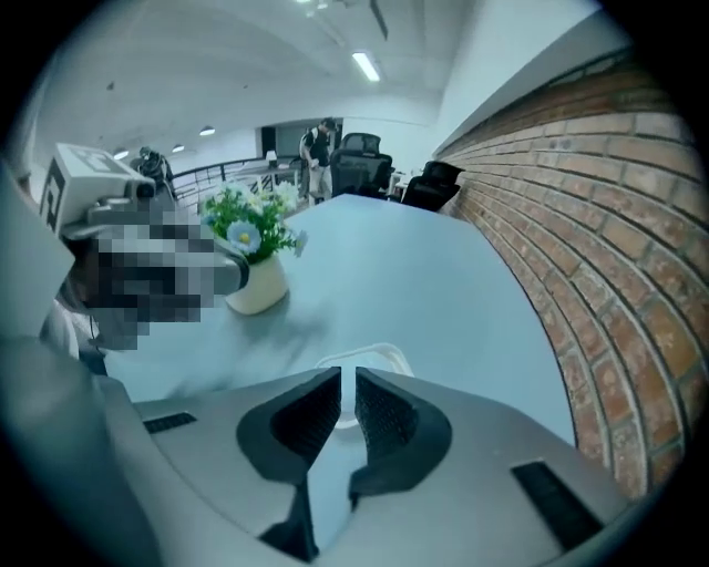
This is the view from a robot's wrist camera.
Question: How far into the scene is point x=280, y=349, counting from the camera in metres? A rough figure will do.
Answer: about 0.21 meters

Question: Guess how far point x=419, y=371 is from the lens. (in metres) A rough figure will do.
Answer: about 0.20 meters

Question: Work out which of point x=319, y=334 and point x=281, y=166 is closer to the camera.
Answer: point x=319, y=334

